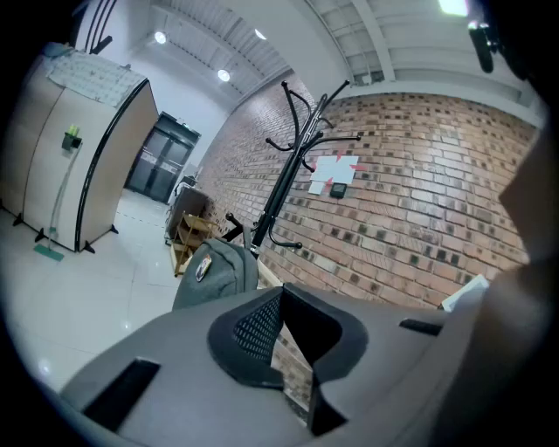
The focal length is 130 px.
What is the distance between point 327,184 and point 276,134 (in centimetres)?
102.1

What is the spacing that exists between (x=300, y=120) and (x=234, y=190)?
106.0cm

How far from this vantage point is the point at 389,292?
415 mm

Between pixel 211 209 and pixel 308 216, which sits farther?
pixel 211 209

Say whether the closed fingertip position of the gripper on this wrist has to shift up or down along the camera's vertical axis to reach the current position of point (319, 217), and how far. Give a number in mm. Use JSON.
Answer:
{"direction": "up", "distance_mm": 79}

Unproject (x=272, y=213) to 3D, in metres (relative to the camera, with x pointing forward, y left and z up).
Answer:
(0.403, 0.024, 0.027)

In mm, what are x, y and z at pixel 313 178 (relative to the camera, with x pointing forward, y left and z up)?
(834, -213, 290)

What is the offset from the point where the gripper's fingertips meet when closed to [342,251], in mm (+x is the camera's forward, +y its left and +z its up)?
(483, -290, -89)

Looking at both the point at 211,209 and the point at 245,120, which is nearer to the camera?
the point at 211,209

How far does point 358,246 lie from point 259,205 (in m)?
0.80

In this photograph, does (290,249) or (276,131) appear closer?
(290,249)

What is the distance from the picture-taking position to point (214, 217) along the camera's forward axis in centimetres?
159.8

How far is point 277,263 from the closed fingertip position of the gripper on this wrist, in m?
0.73

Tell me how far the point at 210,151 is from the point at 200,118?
5.207ft

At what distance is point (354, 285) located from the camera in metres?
0.51

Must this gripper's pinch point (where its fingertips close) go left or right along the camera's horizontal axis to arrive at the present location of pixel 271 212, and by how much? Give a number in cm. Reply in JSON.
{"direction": "left", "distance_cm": 3.8}

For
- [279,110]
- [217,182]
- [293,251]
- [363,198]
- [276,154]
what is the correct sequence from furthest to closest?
1. [217,182]
2. [279,110]
3. [276,154]
4. [293,251]
5. [363,198]

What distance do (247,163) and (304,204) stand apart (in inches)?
42.31

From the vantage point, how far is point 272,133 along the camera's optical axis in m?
1.40

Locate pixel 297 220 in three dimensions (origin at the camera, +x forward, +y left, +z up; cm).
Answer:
(82.0, -10.4, 1.2)

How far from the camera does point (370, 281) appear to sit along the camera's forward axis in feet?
1.56

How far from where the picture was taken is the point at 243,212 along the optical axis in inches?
47.88

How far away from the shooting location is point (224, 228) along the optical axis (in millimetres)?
1340

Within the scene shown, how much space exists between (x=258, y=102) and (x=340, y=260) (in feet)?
11.36

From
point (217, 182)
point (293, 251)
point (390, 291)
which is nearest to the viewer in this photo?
point (390, 291)

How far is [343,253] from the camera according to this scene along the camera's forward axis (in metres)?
0.59

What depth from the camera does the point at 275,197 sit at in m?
0.40
